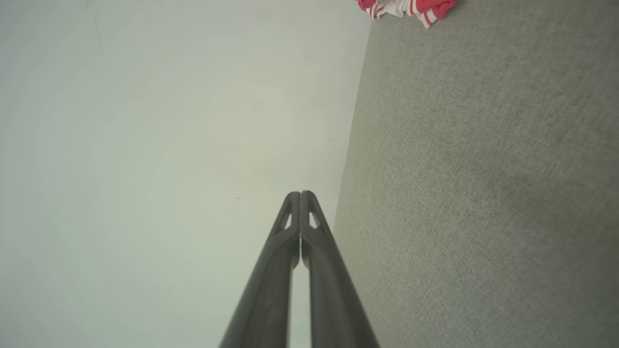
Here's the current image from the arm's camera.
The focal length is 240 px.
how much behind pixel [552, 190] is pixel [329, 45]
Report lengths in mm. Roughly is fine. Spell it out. Three hundred eighty-nine millimetres.
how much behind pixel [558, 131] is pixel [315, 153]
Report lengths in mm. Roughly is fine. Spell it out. Five hundred millimetres.
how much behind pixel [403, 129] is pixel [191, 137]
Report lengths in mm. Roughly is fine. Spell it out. Three hundred thirteen millimetres.
